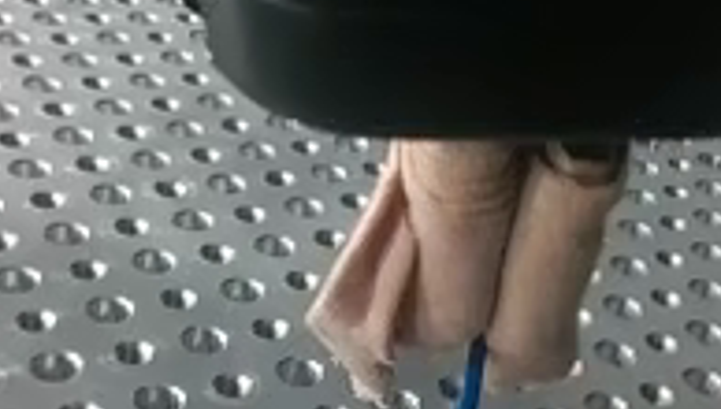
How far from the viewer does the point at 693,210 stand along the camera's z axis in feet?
1.022

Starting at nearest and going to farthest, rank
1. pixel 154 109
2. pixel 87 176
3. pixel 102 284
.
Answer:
pixel 102 284 → pixel 87 176 → pixel 154 109

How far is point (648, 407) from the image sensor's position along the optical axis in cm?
22.9

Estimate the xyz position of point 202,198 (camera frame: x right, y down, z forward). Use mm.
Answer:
(-37, -1, 269)

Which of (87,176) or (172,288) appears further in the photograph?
(87,176)

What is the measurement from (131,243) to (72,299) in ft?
0.079

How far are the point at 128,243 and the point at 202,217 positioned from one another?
2.2 centimetres

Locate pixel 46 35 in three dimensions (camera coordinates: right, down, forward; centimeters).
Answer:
(-9.0, -4.8, 33.2)

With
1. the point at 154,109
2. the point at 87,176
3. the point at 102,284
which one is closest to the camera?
the point at 102,284

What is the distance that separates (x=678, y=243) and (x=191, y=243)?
5.02 inches

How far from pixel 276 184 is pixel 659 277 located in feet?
0.325

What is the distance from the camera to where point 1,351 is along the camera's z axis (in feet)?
0.690

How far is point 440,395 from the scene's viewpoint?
0.221m

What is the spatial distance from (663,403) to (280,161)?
0.115 metres

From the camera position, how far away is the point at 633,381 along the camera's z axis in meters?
0.236

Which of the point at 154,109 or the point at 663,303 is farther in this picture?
the point at 154,109

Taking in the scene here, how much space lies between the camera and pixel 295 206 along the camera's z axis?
0.911 ft

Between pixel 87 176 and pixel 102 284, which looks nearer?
pixel 102 284

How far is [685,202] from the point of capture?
315mm

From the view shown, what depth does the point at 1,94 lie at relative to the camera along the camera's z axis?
295 millimetres

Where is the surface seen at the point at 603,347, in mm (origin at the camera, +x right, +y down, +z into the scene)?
(54, 32, 248)

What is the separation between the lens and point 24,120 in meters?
0.286

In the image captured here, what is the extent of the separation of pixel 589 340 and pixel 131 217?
0.106 meters
